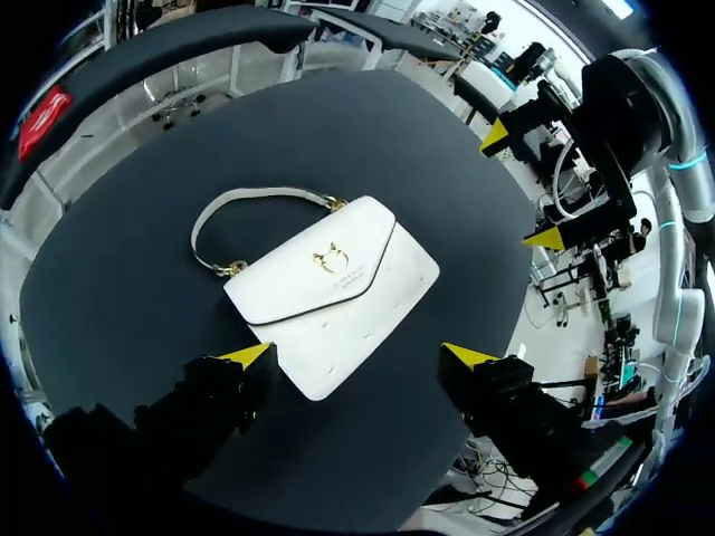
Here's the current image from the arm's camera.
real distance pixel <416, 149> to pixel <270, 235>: 35.5 cm.
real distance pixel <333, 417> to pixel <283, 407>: 5.7 cm.
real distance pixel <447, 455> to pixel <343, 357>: 25.3 cm.
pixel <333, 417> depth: 22.3 cm.
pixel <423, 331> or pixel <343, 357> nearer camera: Pixel <343, 357>.
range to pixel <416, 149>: 44.5 cm.
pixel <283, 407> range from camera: 20.9 cm.
